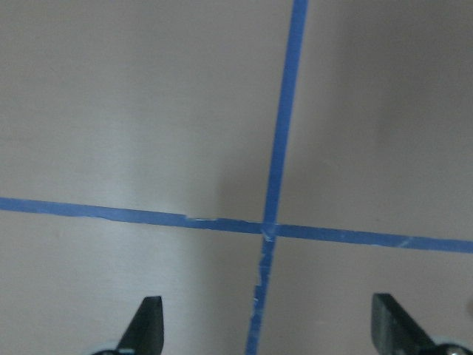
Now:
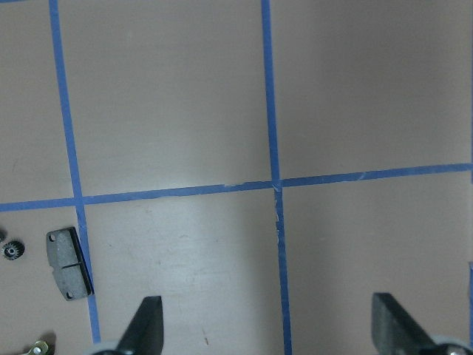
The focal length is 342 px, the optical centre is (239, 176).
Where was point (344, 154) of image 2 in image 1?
[385, 203]
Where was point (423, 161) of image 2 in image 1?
out of view
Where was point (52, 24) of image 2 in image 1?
out of view
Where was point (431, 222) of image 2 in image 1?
out of view
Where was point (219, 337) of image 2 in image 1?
out of view
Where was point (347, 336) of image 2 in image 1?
out of view
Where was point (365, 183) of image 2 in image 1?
[407, 254]
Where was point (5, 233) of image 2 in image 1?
out of view
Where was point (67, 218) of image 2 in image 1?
out of view
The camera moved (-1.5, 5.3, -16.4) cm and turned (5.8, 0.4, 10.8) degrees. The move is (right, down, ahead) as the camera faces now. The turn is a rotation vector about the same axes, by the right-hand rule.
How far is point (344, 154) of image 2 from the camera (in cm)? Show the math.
In image 1: (385, 203)
Lens distortion: small
Corrected for the turn = (385, 203) rotated by (-5.8, -0.4, -10.8) degrees = (389, 210)
Disparity in y = 210 - 154 = 56 px
Pixels from centre = 210 - 176 = 34 px
Depth = (focal length * move down - pixels from centre * move ahead) / disparity = (342 * 5.3 - 34 * (-16.4)) / 56 = (1812.6 - (-557.6)) / 56 = 2370.2 / 56 = 42.3 cm
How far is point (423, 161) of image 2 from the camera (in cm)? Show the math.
In image 1: out of view, so can't triangulate
Depth ≈ 42.6 cm
